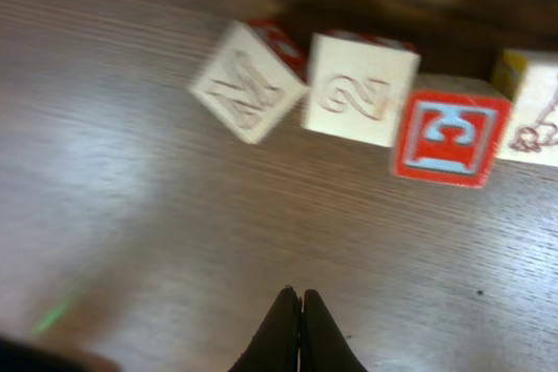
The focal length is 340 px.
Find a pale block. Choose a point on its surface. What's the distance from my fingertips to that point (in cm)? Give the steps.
Where the fingertips would meet: at (296, 307), depth ≈ 9.5 cm
Pale block: at (362, 73), depth ≈ 10.4 cm
Forward = object depth - fingertip depth = 10.4 - 9.5 = 0.9 cm
Right of the fingertips ≈ 2.0 cm
Down from the fingertips ≈ -6.8 cm
Distance = √(forward² + right² + down²) = √(0.9² + 2.0² + (-6.8)²) = 7.1 cm
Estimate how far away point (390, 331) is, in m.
0.19
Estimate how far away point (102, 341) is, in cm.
27.2
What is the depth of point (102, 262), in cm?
22.6
